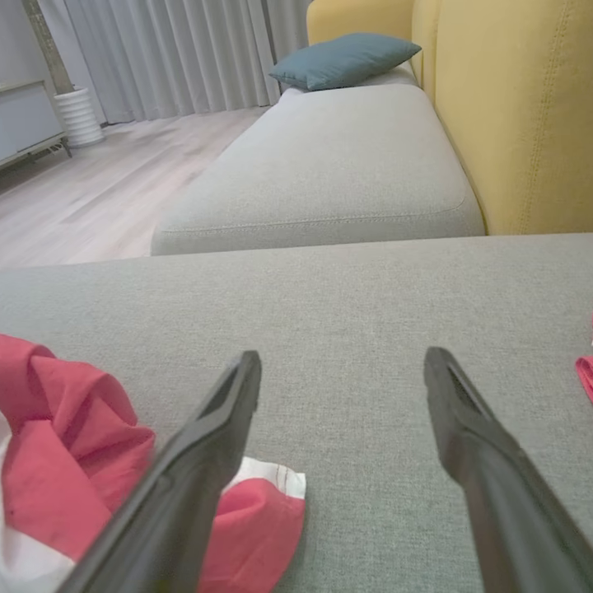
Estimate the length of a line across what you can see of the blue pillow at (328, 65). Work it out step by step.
Real size: about 51.7 cm
Opposite edges: (281, 81), (408, 41)
Size in pixels = sqrt((408 - 281)^2 + (81 - 41)^2) = 133 px
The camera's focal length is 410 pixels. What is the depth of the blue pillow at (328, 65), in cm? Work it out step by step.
Distance = focal length * real size / size in pixels = 410 * 51.7 / 133 = 159.4 cm
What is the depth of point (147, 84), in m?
3.479
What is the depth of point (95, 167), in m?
2.472
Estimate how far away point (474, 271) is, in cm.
37.5
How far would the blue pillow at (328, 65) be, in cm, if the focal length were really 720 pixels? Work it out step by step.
Distance = focal length * real size / size in pixels = 720 * 51.7 / 133 = 279.9 cm
